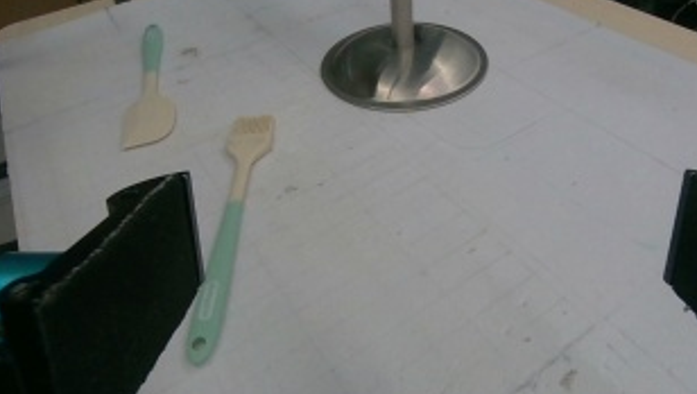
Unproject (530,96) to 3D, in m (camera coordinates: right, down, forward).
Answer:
(0.145, -0.080, 0.379)

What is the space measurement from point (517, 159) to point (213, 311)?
214 mm

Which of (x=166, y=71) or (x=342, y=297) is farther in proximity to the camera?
(x=166, y=71)

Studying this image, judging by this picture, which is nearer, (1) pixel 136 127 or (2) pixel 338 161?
(2) pixel 338 161

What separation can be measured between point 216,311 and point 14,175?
0.224 metres

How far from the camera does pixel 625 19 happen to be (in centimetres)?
45.1

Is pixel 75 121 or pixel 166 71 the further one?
pixel 166 71

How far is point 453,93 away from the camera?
38.5 cm

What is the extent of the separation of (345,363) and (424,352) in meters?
0.039

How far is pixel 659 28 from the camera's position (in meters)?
0.436

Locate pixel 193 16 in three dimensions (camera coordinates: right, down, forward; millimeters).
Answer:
(-171, -200, 546)

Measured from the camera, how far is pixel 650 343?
23.1 centimetres

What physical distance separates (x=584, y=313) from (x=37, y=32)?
0.611 m

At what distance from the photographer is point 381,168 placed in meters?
0.339

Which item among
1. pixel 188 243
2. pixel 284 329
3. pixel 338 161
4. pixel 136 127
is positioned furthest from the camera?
pixel 136 127

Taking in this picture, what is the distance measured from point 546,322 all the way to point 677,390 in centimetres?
6.1

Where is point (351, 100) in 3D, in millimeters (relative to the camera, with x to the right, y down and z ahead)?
(3, -78, 395)

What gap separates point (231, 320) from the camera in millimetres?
269

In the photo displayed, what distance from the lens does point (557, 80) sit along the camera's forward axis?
39.0 cm

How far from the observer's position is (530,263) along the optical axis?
270 millimetres

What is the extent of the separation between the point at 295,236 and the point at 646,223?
8.24 inches

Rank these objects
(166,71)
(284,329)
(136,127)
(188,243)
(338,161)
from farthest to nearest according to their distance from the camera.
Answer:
(166,71) → (136,127) → (338,161) → (284,329) → (188,243)

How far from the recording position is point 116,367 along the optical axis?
6.7 cm
